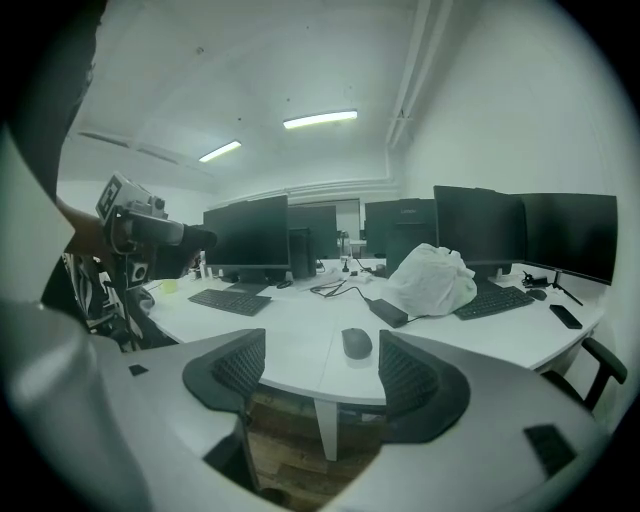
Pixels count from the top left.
> Give the 3D distance separating the surface at x=434, y=169 and the surface at x=405, y=163. Measure in cm.
129 cm
> distance camera the surface at x=238, y=203
Measure in cm.
67 cm
> Find the distance between the surface at x=189, y=215 and the camera. Measure in cm.
313 cm
> Along the viewing direction, how far away is the surface at x=363, y=233? Measure in cm.
348 cm
> Work out how far the surface at x=405, y=163 is from the camera's viewpoint. Measure in cm.
273 cm
